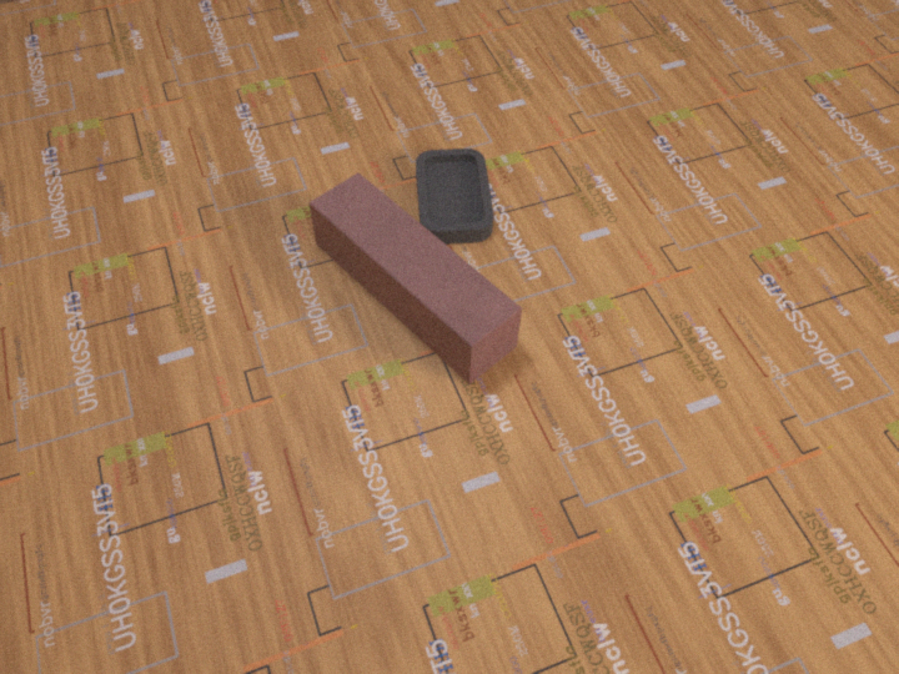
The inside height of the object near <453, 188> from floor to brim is 0.8 cm.
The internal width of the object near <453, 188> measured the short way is 4.3 cm.
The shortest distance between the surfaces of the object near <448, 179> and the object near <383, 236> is 1.9 cm.
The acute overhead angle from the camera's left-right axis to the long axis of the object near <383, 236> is 47 degrees.
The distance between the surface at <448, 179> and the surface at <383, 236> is 11.6 cm.
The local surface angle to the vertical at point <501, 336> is 0 degrees.
